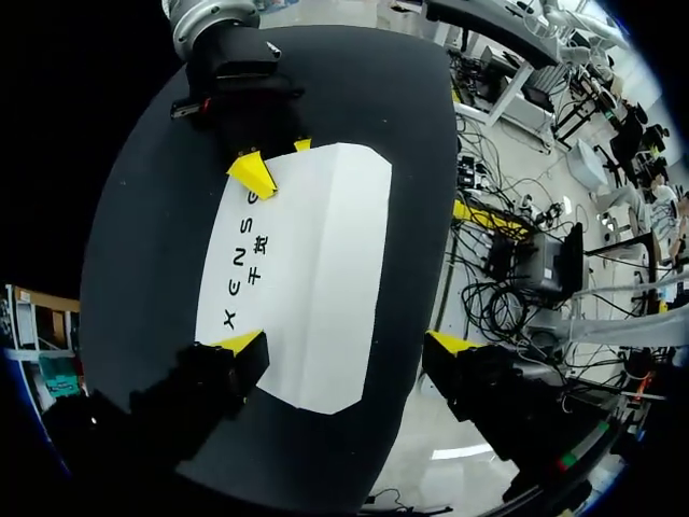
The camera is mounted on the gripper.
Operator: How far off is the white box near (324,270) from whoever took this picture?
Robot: 0.136m
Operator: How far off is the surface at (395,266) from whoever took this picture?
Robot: 0.232m
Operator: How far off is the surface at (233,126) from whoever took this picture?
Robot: 0.153m
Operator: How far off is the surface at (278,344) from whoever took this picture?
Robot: 0.138m
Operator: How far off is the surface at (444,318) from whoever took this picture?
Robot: 0.863m
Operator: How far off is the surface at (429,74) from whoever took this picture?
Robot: 0.291m
